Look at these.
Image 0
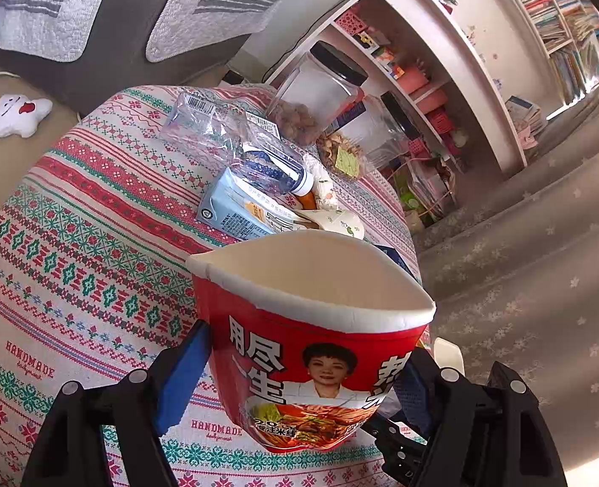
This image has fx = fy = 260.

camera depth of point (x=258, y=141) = 30.0 cm
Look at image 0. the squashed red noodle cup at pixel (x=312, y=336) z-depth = 6.7 cm
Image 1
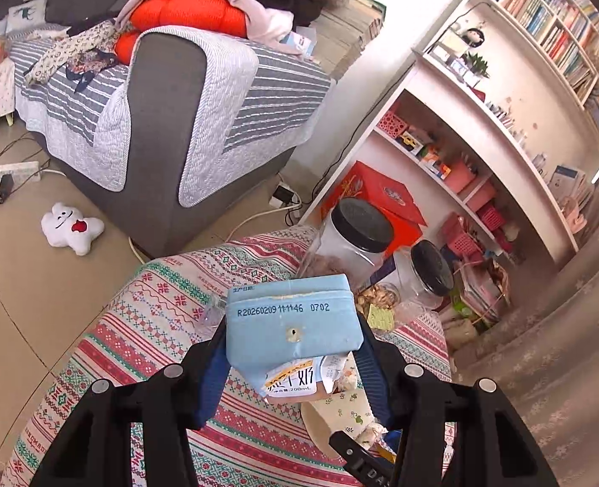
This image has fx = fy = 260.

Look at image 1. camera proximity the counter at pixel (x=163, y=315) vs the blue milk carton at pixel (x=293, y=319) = The blue milk carton
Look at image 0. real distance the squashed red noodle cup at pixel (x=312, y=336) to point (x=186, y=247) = 16.8 cm
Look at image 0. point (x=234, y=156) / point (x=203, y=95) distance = 15.9 cm
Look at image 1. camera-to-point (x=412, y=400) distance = 6.2 cm
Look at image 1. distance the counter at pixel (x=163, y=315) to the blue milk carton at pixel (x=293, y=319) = 24.8 cm
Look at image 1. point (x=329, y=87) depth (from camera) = 77.7 cm
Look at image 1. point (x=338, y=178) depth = 107.3 cm
